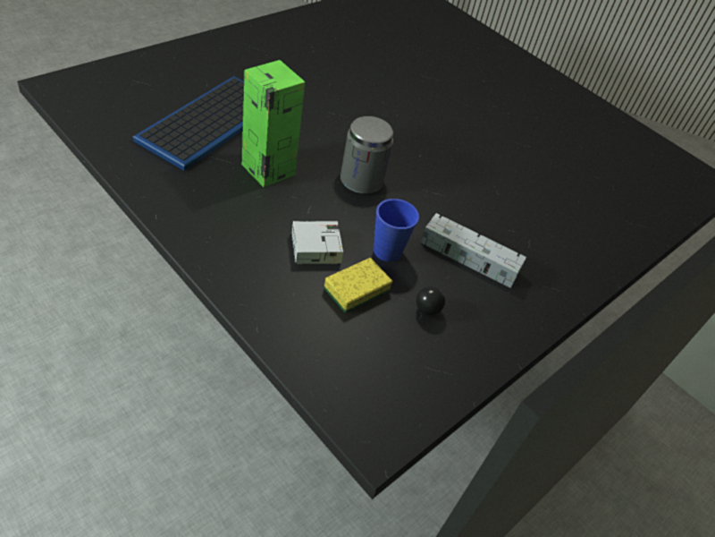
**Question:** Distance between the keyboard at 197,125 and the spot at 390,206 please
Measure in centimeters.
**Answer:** 45.0 cm

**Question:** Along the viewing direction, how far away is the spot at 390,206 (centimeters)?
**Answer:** 116.4 cm

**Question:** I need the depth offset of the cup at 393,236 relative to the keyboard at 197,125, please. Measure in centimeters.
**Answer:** -20.7 cm

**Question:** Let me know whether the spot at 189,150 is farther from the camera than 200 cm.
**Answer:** nope

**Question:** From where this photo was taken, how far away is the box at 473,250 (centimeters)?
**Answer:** 117.9 cm

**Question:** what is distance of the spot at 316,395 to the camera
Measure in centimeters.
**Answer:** 98.3 cm

